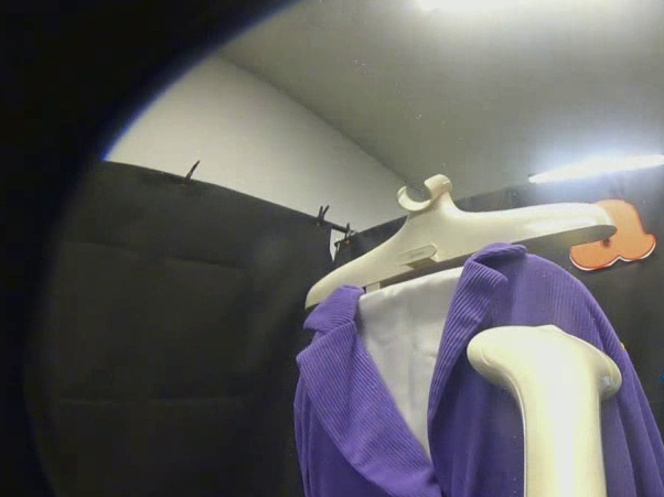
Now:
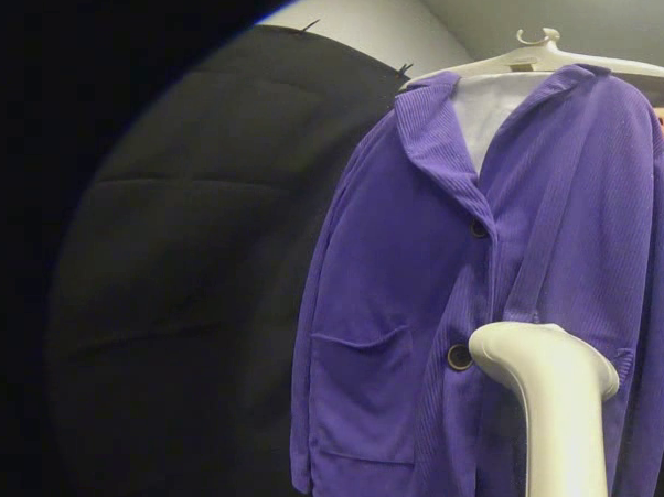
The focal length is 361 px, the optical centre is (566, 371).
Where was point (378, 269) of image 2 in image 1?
out of view
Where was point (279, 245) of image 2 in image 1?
[270, 450]
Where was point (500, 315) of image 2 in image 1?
out of view
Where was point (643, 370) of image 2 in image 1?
out of view
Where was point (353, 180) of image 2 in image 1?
[307, 452]
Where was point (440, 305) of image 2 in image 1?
out of view
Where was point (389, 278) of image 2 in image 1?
out of view
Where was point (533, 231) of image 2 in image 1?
out of view
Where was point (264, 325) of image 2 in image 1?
out of view
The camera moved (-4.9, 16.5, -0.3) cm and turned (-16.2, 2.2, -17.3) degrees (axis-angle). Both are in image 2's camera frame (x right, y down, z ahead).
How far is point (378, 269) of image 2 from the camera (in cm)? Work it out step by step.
Match in image 1: out of view, so can't triangulate
Depth ≈ 29.2 cm
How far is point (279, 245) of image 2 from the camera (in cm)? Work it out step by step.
Match in image 1: (270, 450)
Lens distortion: too large to triangulate
Depth ≈ 60.8 cm
